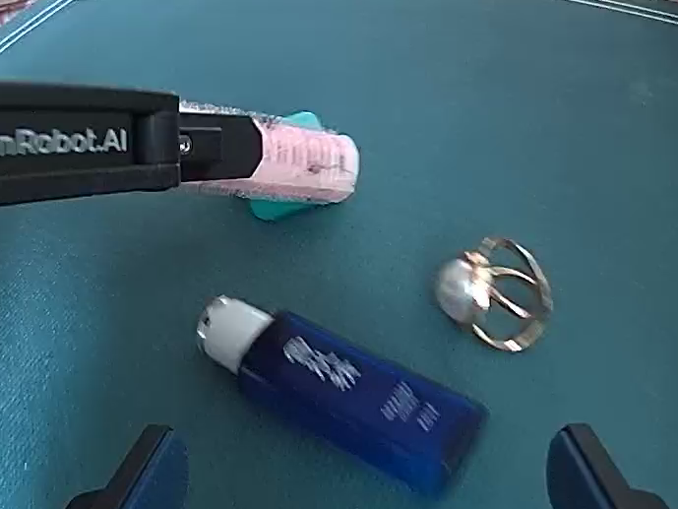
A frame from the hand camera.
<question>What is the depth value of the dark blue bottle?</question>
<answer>15.4 cm</answer>
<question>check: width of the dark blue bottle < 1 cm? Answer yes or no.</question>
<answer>no</answer>
